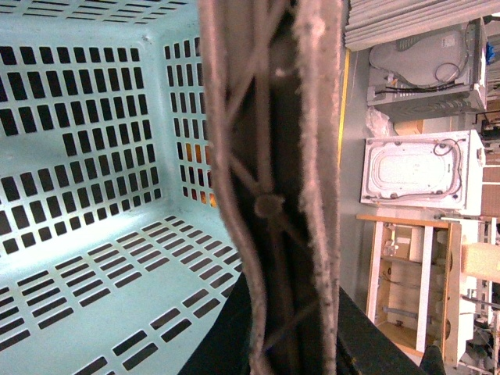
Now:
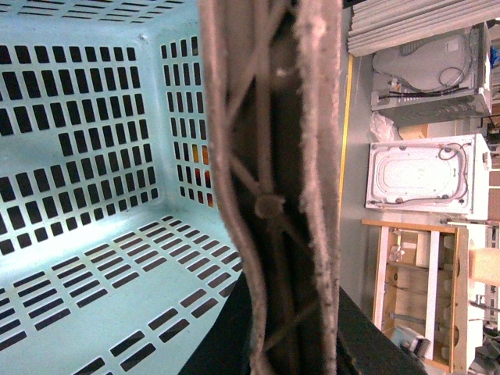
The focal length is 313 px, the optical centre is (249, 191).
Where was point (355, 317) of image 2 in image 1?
on the gripper
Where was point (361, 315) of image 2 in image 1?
on the gripper
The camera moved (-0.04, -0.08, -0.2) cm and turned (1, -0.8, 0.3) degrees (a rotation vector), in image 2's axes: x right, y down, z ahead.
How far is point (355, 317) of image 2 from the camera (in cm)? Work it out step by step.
In image 1: it moves with the camera, so can't triangulate
Depth by eye ≈ 7.6 cm
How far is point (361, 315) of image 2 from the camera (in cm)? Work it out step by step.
In image 1: it moves with the camera, so can't triangulate
Depth by eye ≈ 7.7 cm
